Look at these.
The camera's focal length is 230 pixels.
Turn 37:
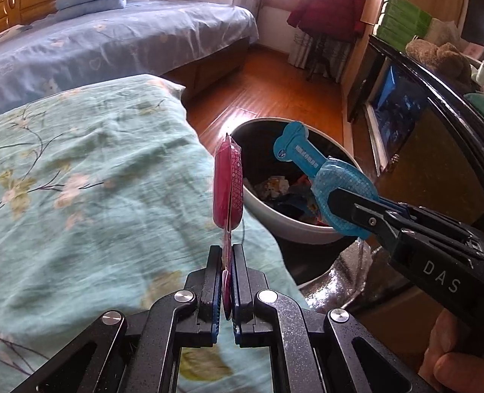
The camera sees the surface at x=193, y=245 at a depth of 164 millimeters.
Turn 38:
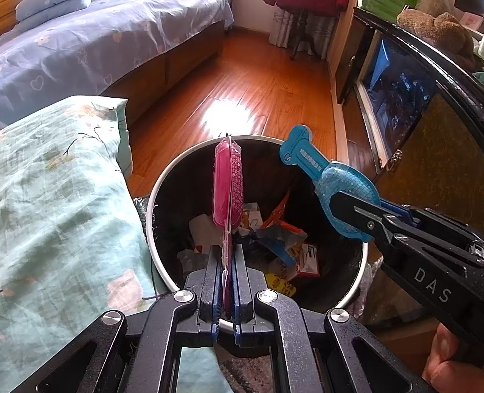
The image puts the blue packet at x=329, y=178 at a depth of 159 millimeters.
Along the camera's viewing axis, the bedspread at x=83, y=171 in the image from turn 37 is 187 millimeters out.
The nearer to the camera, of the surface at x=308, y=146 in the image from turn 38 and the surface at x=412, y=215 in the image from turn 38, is the surface at x=412, y=215 in the image from turn 38.
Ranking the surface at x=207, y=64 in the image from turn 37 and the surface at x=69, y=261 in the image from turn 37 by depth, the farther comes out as the surface at x=207, y=64 in the image from turn 37.
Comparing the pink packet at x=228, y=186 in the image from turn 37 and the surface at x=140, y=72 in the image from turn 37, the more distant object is the surface at x=140, y=72 in the image from turn 37.
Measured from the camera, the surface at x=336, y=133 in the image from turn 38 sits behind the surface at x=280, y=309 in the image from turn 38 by 969 millimeters.
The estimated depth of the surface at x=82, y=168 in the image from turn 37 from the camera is 189 millimeters.
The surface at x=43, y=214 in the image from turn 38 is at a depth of 136 millimeters.
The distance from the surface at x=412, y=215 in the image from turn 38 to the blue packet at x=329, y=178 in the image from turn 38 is 69 millimeters.
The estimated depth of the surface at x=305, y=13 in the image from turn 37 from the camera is 1517 millimeters.
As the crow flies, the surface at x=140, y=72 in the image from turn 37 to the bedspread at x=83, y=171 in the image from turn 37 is 589 millimeters.
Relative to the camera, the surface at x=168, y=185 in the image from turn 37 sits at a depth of 196 millimeters.
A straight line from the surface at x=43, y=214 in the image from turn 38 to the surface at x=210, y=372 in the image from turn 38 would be 170 millimeters long.
